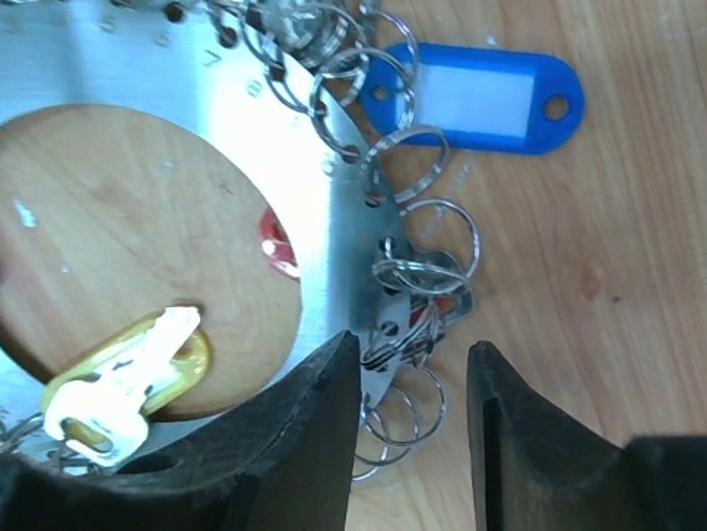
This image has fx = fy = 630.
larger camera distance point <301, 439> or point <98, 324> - Point <98, 324>.
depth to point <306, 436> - 0.096m.
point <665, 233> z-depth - 0.145m.
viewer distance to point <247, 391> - 0.180m.
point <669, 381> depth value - 0.161m.
